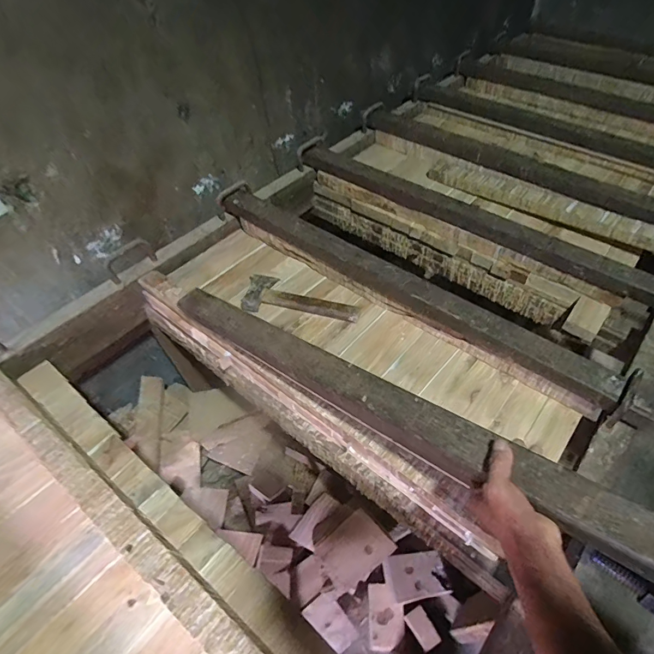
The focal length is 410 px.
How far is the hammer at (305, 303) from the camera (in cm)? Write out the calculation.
Edge pixels: (241, 300), (360, 311)
True span across the line of sight ≈ 28.5 cm
Span in pixels = sqrt((360 - 241)^2 + (311 - 300)^2) = 120 px
Depth = focal length * true span / span in pixels = 410 * 28.5 / 120 = 97.4 cm
